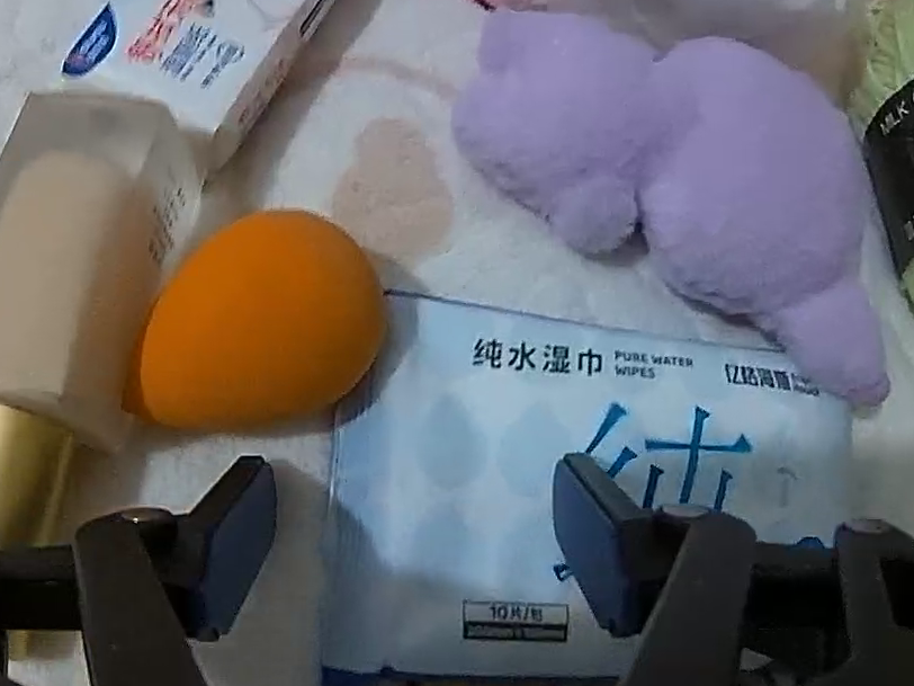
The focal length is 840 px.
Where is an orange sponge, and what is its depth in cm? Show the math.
Position in the image: (270, 319)
Edges: (225, 430), (311, 214)
Apparent size = √((311 − 225)² + (430 − 214)²) = 232 px
Actual size ≈ 4.4 cm
Depth = focal length × actual size ÷ apparent size = 840 × 4.4 ÷ 232 = 15.9 cm
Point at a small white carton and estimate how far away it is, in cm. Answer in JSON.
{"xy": [207, 24], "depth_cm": 18.0}
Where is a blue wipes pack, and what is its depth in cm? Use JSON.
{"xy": [445, 578], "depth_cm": 14.8}
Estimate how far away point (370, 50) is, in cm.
20.6
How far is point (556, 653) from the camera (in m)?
0.144
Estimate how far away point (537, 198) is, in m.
0.185
